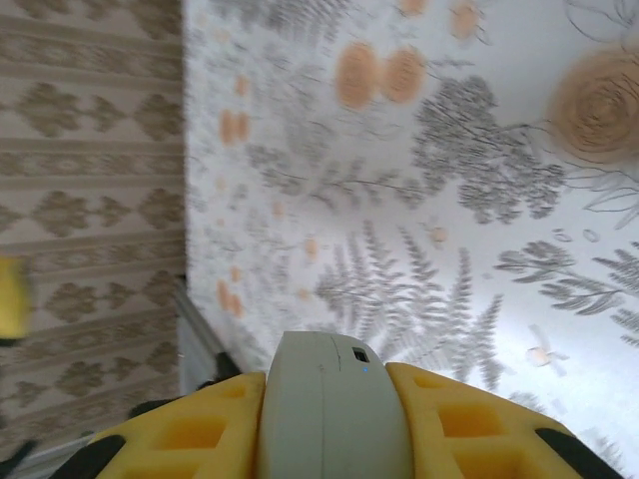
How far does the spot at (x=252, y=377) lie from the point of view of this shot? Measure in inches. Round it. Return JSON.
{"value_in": 3}
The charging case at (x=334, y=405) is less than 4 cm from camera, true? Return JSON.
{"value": false}
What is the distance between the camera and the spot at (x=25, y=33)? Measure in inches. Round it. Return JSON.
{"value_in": 19}
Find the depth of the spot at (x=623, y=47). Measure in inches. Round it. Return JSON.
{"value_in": 5}
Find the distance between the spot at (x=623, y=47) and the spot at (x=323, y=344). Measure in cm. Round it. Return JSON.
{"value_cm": 15}
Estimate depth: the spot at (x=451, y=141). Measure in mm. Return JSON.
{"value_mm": 195}
